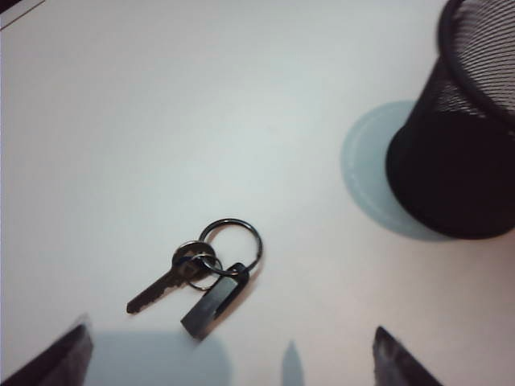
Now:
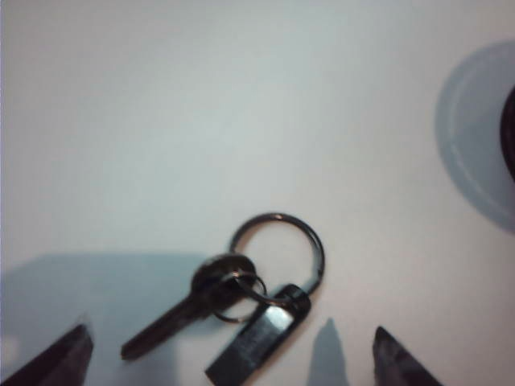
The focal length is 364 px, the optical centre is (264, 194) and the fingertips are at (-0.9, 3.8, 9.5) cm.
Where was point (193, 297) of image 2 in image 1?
[173, 270]
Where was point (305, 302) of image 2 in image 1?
[246, 273]
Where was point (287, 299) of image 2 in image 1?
[234, 271]
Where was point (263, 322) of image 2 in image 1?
[219, 287]
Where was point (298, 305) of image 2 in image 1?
[241, 275]
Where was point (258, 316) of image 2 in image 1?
[216, 284]
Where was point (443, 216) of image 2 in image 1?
[345, 221]
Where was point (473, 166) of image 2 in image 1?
[366, 187]
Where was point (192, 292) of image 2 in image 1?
[173, 266]
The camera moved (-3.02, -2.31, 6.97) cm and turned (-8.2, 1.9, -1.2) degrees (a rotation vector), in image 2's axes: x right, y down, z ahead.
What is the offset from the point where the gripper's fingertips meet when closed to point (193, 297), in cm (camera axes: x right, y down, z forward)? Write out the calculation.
Match in image 1: (173, 270)
Lens distortion: small
Without the rotation = (173, 270) rotated by (8.2, -1.9, 1.2) degrees = (161, 215)
Parallax in y = 215 - 297 = -82 px
Pixels from centre = 215 - 194 = 21 px
Depth = (focal length * move down - pixels from centre * move ahead) / parallax = (364 * (-2.31) - 21 * 6.97) / (-82) = (-840.84 - 146.37) / (-82) = -987.21 / (-82) = 12.0 cm
Right of the camera = (x - centre x) * depth / focal length = (193 - 264) * 12.0 / 364 = -2.3 cm
Down from the camera = (y - centre y) * depth / focal length = (297 - 194) * 12.0 / 364 = 3.4 cm
From the fingertips = (right, down, depth) - fingertips = (-2.3, 3.4, 12.0) - (-0.9, 3.8, 9.5) = (-1.4, -0.4, 2.5) cm
Between the fingers? no
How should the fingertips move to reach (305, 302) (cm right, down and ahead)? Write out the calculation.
Match in image 1: (246, 273)
Lens distortion: small
Without the rotation = (246, 273) rotated by (8.2, -1.9, 1.2) degrees = (233, 219)
Parallax in y = 219 - 302 = -83 px
Pixels from centre = 219 - 194 = 25 px
Depth = (focal length * move down - pixels from centre * move ahead) / parallax = (364 * (-2.31) - 25 * 6.97) / (-83) = (-840.84 - 174.25) / (-83) = -1015.09 / (-83) = 12.2 cm
Right of the camera = (x - centre x) * depth / focal length = (305 - 264) * 12.2 / 364 = 1.4 cm
Down from the camera = (y - centre y) * depth / focal length = (302 - 194) * 12.2 / 364 = 3.6 cm
From the fingertips = (right, down, depth) - fingertips = (1.4, 3.6, 12.2) - (-0.9, 3.8, 9.5) = (2.3, -0.2, 2.7) cm
Between the fingers? no
